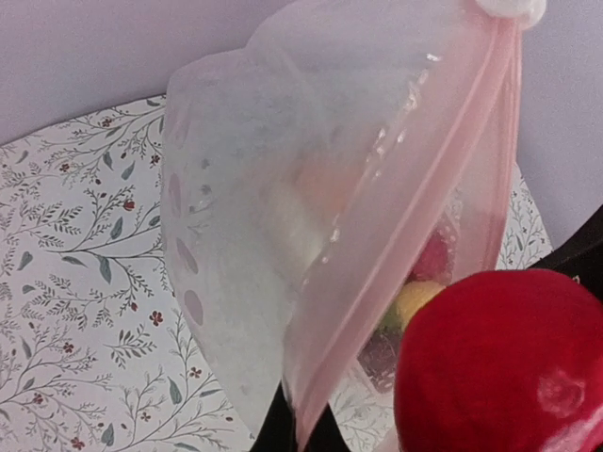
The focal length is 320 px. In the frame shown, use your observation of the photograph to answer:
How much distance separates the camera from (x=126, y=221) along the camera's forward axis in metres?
0.374

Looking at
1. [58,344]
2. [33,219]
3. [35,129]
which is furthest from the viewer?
[35,129]

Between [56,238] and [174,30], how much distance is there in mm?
321

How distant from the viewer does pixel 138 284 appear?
1.158 feet

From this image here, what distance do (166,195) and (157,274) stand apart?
0.339ft

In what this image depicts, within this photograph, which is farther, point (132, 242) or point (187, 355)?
point (132, 242)

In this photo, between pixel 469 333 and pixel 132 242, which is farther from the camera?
pixel 132 242

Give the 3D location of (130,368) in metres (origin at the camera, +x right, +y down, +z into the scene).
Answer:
(-0.199, 0.174, 0.318)

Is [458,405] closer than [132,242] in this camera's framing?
Yes

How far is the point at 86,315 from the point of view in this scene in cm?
32.4

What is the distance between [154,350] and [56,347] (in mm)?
136

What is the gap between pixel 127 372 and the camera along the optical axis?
1.035ft

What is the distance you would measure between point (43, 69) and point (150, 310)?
0.355m

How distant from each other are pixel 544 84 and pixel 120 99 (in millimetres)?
799

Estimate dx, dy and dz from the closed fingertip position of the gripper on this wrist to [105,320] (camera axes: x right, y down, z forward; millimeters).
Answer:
(-234, 68, 235)

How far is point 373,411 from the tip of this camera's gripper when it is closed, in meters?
0.341

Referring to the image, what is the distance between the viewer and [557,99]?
0.474 meters

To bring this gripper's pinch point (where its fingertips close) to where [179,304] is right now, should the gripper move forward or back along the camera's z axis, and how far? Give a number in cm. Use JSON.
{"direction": "forward", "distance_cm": 26.3}

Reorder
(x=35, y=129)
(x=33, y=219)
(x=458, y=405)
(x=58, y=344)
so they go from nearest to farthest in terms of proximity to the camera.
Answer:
(x=458, y=405) < (x=58, y=344) < (x=33, y=219) < (x=35, y=129)

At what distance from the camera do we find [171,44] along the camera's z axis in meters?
0.381

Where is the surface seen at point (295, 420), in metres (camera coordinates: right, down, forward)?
(-0.001, 0.049, 0.069)

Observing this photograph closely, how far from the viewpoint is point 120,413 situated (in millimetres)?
295

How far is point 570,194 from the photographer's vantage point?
0.506 meters

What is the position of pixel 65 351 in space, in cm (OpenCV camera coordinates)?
(-28.7, 16.0, 30.2)

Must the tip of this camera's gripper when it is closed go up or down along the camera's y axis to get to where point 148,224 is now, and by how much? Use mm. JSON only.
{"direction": "up", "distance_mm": 48}

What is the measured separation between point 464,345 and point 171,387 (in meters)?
0.357

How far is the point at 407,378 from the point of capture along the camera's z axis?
7.3 centimetres
